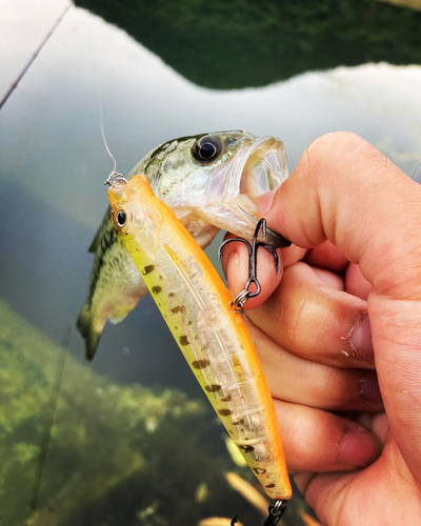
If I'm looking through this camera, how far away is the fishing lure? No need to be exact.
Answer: Approximately 10 cm.
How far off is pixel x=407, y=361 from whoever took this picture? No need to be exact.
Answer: I'd estimate 9 cm.
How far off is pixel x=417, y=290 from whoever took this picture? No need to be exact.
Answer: Close to 9 cm.
